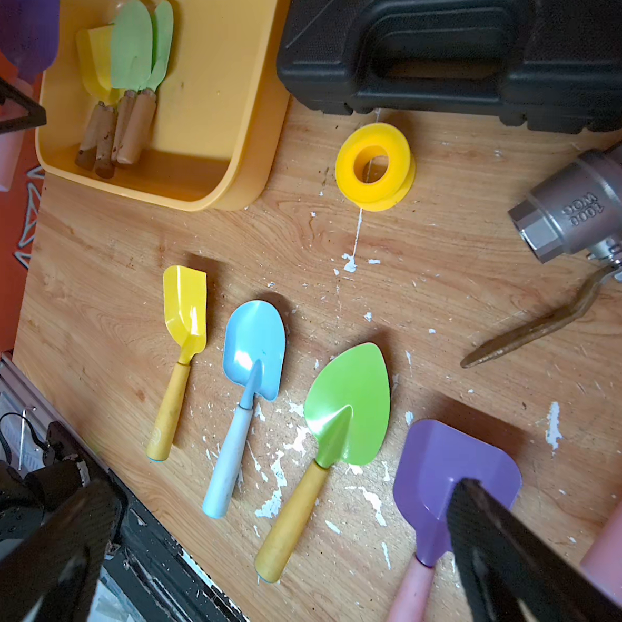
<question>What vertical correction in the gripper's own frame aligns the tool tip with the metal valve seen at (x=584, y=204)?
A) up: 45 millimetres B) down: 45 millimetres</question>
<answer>A</answer>
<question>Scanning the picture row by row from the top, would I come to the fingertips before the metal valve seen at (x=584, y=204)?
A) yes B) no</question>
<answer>B</answer>
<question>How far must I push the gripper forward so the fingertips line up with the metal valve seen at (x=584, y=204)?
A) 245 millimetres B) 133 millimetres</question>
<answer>B</answer>
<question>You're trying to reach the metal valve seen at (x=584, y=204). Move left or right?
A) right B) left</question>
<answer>A</answer>
